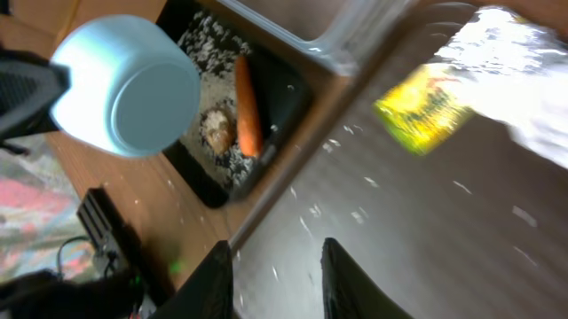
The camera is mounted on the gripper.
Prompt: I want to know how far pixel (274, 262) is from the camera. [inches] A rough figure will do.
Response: Depth: 13 in.

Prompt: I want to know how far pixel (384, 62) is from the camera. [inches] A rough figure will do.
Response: Depth: 11 in.

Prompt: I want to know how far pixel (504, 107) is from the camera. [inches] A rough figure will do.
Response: Depth: 9 in.

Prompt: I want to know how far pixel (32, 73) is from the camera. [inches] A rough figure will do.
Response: Depth: 8 in.

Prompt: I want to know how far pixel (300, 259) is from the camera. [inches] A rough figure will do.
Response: Depth: 12 in.

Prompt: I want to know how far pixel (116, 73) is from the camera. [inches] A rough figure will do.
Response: Depth: 8 in.

